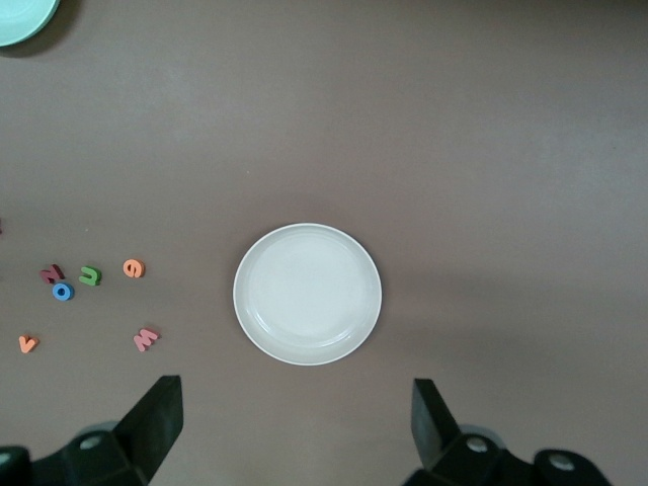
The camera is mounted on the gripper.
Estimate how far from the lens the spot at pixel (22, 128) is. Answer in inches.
Depth: 20.4 inches.
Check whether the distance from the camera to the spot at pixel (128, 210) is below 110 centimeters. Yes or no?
yes
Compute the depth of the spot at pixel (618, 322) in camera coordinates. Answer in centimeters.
54.2 centimeters, roughly.
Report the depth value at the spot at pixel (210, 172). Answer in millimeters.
521 millimeters or so.
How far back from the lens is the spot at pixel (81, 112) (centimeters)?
Looks like 51.2 centimeters.
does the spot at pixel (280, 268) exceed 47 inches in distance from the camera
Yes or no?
no
